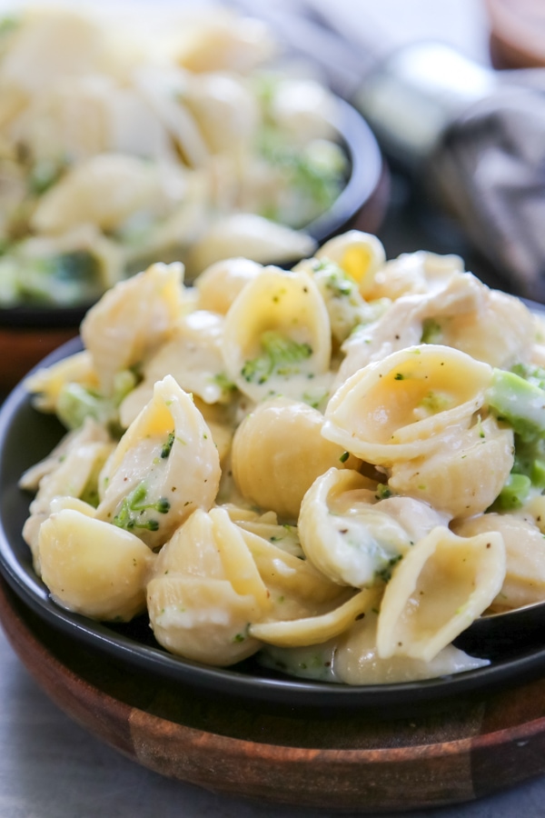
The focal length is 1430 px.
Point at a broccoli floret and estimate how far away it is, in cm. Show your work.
Pixel: (276, 358)
Opposite edges: (242, 374), (308, 344)
Apparent span = √((308 - 242)² + (374 - 344)²) = 72 px
Physical span ≈ 1.7 cm
Depth = focal length × physical span / apparent span = 1430 × 1.7 / 72 = 33.8 cm
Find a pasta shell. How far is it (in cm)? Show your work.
Pixel: (162, 468)
Opposite edges: (138, 535), (185, 394)
Apparent span = √((185 - 138)² + (535 - 394)²) = 149 px
Physical span ≈ 3.2 cm
Depth = focal length × physical span / apparent span = 1430 × 3.2 / 149 = 30.7 cm
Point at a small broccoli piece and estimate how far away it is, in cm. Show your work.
Pixel: (94, 403)
Opposite edges: (57, 414), (135, 384)
Apparent span = √((135 - 57)² + (414 - 384)²) = 84 px
Physical span ≈ 2.1 cm
Depth = focal length × physical span / apparent span = 1430 × 2.1 / 84 = 35.8 cm
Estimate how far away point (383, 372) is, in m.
0.299
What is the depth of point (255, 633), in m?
0.286
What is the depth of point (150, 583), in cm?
29.5
